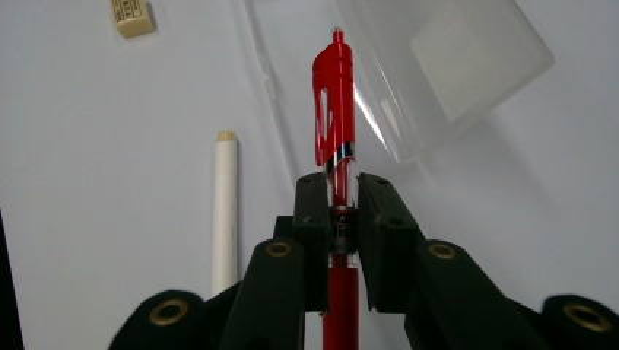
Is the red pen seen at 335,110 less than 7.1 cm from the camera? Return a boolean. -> False
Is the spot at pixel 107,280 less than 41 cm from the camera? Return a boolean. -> True
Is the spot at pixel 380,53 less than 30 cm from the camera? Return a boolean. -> True
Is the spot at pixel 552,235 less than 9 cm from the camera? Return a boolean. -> False
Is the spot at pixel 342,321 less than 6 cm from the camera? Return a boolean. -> False
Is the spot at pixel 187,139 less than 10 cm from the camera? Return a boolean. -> False
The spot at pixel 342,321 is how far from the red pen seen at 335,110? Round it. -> Approximately 6 cm.
